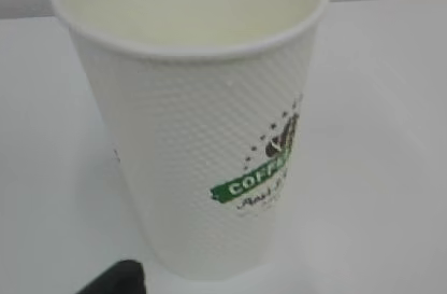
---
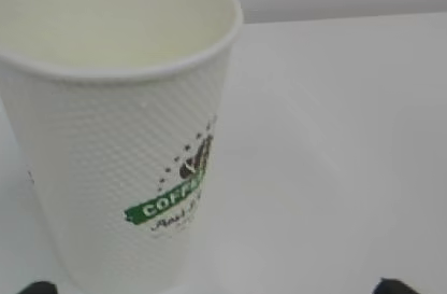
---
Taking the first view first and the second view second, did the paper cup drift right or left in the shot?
Left.
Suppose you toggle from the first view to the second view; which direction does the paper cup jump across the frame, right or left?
Left.
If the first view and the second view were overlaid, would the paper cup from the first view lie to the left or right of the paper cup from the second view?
Right.
